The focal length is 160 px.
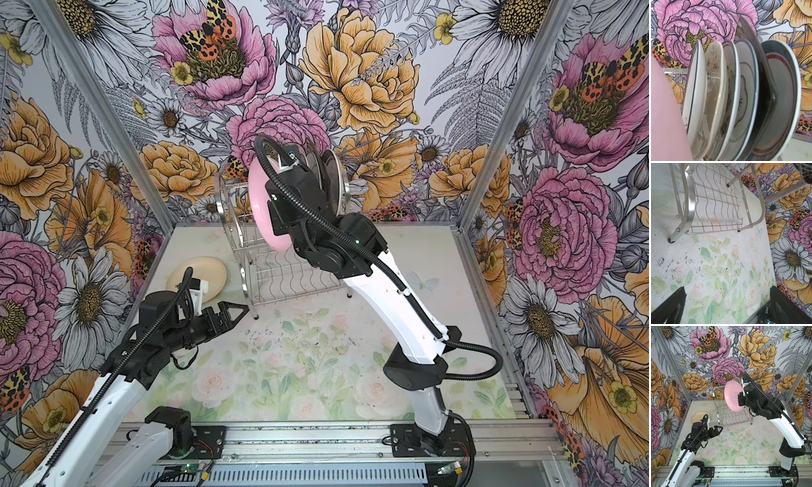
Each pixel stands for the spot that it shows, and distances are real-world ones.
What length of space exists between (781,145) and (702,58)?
0.470 feet

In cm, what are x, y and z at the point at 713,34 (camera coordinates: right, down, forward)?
(-6.1, -13.7, 52.2)

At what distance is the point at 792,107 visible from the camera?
0.218 meters

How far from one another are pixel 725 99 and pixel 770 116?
54mm

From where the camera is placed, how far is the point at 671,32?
0.525m

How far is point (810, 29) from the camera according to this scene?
0.502 metres

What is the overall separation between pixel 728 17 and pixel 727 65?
299 millimetres

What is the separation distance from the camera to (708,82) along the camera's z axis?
23.4 centimetres

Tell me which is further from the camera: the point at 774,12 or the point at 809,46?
the point at 809,46

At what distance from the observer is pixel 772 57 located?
0.287 meters

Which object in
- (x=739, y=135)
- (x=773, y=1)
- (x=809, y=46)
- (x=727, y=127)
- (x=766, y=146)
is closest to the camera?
(x=727, y=127)

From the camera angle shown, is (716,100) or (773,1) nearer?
(716,100)

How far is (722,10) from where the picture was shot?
1.583ft

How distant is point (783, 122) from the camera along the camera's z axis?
233mm

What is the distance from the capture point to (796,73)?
0.220m

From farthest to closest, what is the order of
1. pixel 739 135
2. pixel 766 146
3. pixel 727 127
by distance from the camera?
pixel 766 146, pixel 739 135, pixel 727 127

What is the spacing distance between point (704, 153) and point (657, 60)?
0.499 m

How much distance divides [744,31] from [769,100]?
12.7 centimetres

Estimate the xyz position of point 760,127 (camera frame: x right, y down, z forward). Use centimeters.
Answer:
(3.0, 5.1, 19.3)

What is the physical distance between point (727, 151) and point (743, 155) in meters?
0.023

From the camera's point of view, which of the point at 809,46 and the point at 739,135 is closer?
the point at 739,135

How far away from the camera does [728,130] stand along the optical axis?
196 millimetres

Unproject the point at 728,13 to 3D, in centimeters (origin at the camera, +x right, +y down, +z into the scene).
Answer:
(-1.4, -17.7, 48.7)
